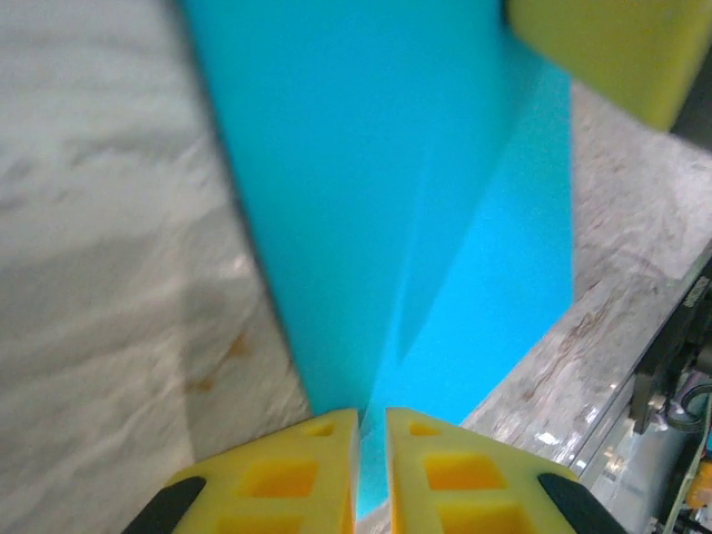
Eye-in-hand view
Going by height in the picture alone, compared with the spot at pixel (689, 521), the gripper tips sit higher.
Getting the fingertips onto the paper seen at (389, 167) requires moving 4 mm to the right, 54 mm up and 11 mm forward.
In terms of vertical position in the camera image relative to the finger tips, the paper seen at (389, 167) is further up.
